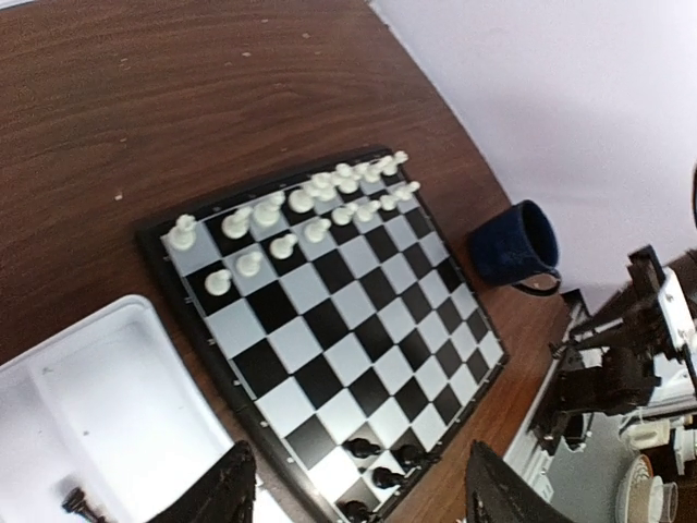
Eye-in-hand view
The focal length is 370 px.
How big is the gap between the gripper tips and the glossy black chessman at column 359, row 447? Roughly is fine.
=> 18 centimeters
How much more forward travel do the fingers need to be level with the chessboard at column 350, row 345? Roughly is fine.
=> 17 centimeters
How far are the tips of the gripper jaws from the white rectangular divided tray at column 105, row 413? Roughly is fine.
=> 18 centimeters
